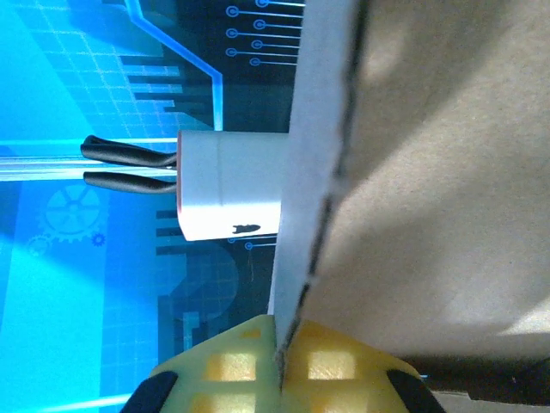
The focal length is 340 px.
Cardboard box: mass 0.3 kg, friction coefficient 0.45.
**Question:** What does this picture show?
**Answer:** It shows a gripper with yellow fingers at the edge of a cardboard box, beside a white object with black prongs on a blue circuit-patterned surface.

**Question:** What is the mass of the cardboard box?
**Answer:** The cardboard box has a mass of 0.3 kg.

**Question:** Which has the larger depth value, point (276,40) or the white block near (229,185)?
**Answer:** point (276,40)

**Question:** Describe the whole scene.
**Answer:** Yellow gripper fingers at the bottom of the view meet at the edge of a brown cardboard box that fills the right side. To the left is a bright blue surface printed with circuit-like lines, grids and gears. A white object sits against the cardboard, with two black-tipped prongs pointing left from it.

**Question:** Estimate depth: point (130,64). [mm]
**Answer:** around 530mm

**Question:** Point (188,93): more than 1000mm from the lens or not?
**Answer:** no

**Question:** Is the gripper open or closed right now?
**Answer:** The gripper looks closed, with its yellow fingertips together around the cardboard edge.

